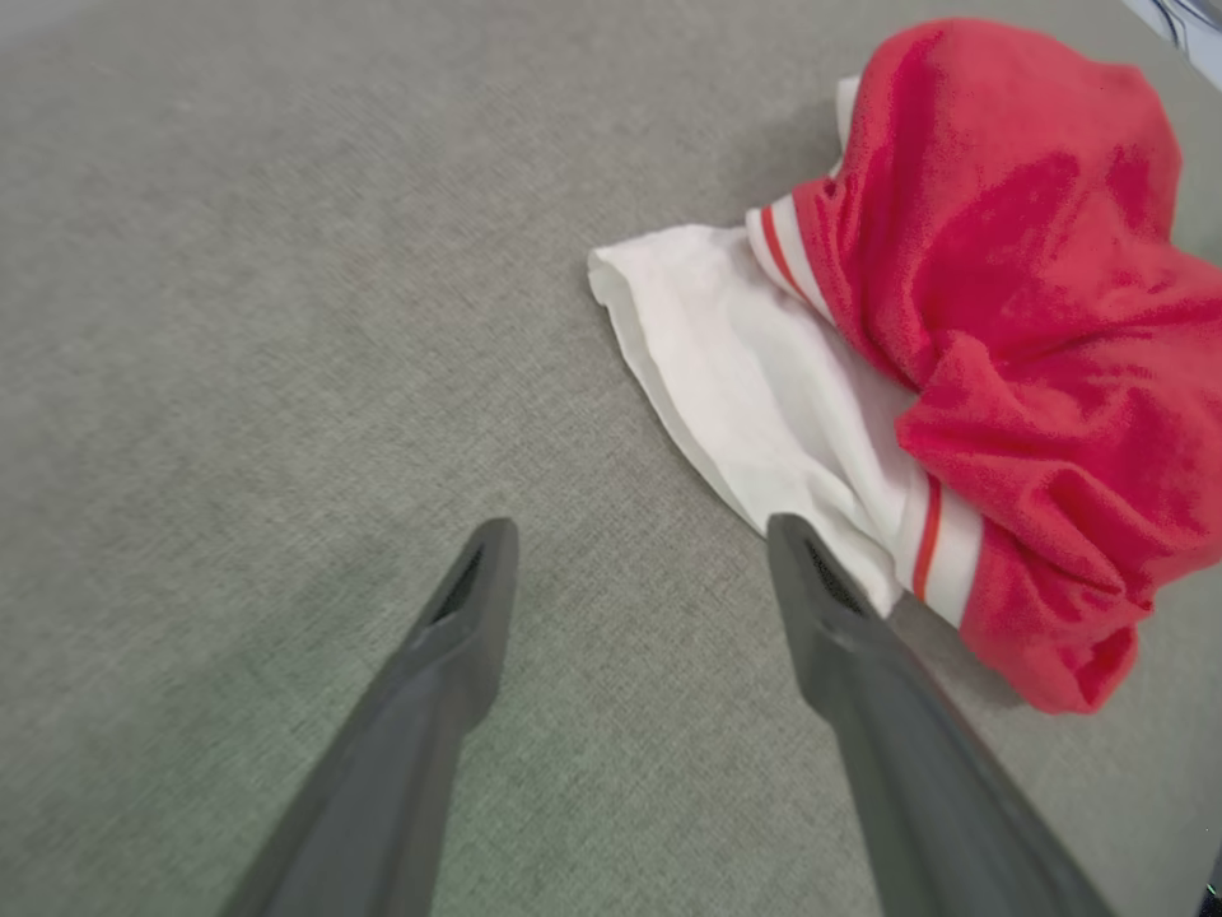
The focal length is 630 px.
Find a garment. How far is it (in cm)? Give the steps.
Position in the image: (1104, 415)
Endpoints: (840, 163), (1152, 595)
Apparent span = √((1152 − 840)² + (595 − 163)²) = 533 px
Actual span ≈ 14.0 cm
Distance from the camera = focal length × actual span ÷ apparent span = 630 × 14.0 ÷ 533 = 16.5 cm
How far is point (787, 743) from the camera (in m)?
0.162
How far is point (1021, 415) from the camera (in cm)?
15.3
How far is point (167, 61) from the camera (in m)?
0.192
